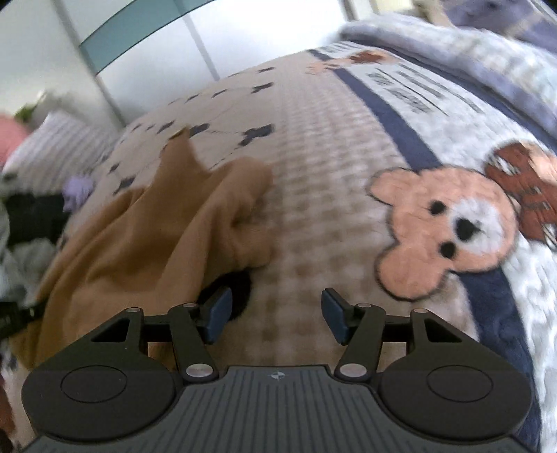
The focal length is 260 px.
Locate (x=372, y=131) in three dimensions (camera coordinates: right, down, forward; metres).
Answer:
(0.112, -0.122, 0.279)

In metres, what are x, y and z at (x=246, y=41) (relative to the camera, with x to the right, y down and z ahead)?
(-0.182, -1.125, 1.208)

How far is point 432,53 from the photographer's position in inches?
13.92

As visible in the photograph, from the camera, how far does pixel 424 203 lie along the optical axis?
0.588ft

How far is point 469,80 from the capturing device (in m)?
0.284

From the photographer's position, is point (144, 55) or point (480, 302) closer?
point (480, 302)

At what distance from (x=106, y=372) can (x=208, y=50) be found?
169.1cm

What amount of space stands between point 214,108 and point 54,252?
54.2 centimetres

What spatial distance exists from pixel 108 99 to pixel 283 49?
126.8cm

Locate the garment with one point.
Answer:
[150, 240]

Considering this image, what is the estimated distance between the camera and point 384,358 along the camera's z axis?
0.121 metres

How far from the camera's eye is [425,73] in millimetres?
370

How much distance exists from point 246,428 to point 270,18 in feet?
5.413

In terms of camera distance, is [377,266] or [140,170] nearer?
[377,266]

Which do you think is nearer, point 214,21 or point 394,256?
point 394,256

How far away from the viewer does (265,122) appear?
415 mm

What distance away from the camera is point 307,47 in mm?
1235

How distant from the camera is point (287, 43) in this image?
1.216m
